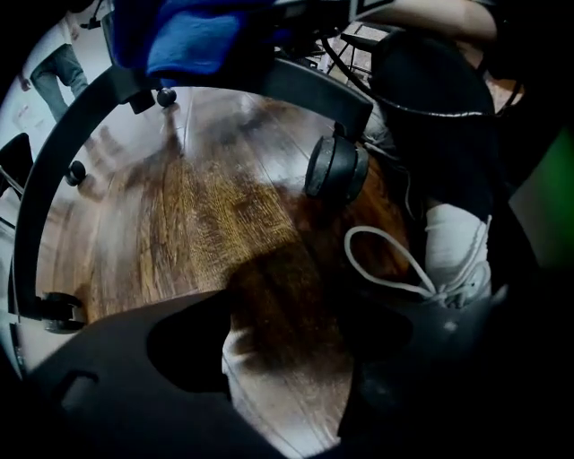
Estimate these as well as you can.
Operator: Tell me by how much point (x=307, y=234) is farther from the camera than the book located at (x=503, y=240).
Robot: not in frame
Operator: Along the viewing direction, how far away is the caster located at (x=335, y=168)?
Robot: about 0.098 metres
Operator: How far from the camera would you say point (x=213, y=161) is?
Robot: about 0.150 metres
